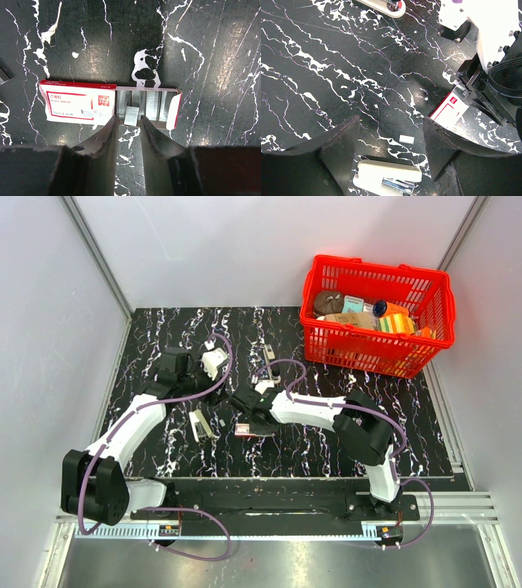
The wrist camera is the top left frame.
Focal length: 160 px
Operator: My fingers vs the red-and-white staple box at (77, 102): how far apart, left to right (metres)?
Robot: About 0.047 m left, I think.
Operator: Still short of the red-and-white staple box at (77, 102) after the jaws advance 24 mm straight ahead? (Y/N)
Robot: N.
